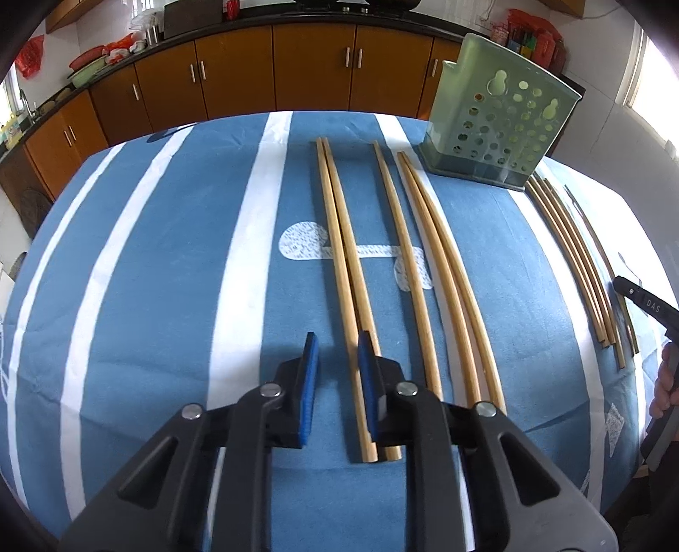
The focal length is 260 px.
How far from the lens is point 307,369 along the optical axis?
0.090m

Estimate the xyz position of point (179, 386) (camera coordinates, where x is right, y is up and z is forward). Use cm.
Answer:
(-8.7, -5.9, 11.3)

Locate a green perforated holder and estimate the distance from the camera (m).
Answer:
[497,123], 0.169 m

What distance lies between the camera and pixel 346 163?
221mm

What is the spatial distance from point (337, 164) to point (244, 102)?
4.067ft

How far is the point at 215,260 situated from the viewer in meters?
0.157

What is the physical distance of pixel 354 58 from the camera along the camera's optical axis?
90.3 centimetres

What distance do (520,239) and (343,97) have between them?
1265 mm

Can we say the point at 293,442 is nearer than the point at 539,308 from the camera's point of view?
Yes

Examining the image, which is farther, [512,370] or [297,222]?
[297,222]

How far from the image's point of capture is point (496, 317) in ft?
0.487

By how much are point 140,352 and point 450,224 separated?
0.774ft

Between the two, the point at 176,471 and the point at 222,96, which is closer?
the point at 176,471

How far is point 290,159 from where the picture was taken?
219 millimetres

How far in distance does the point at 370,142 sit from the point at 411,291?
177 mm

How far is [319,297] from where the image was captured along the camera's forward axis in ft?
0.489

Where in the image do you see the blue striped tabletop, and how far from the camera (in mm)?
[170,255], 156 mm

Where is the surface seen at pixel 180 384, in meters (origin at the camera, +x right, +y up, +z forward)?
(-0.086, -0.058, 0.114)

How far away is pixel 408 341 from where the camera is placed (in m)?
0.138
